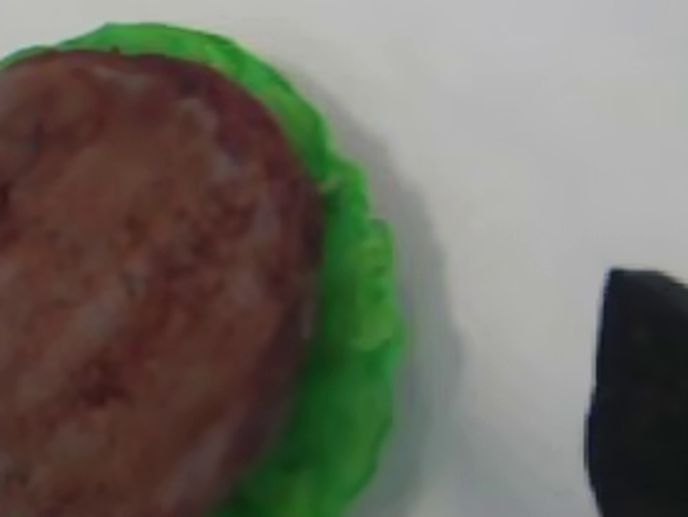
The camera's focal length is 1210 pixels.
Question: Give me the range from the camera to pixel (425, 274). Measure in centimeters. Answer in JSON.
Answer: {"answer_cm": 24.7}

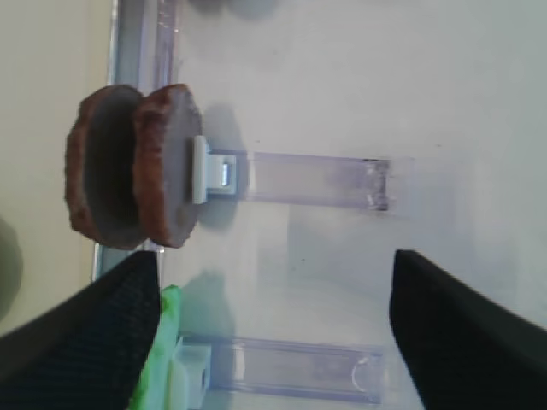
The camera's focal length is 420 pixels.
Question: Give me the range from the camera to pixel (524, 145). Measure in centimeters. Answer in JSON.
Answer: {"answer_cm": 27.8}

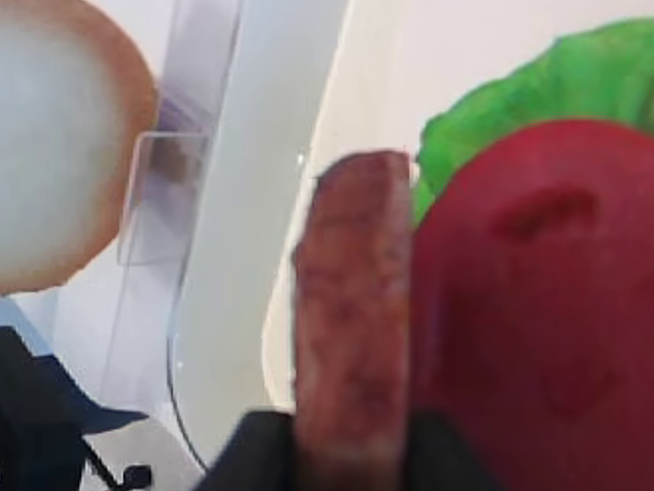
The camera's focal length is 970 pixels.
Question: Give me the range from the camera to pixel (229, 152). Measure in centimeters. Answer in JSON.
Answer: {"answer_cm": 24.7}

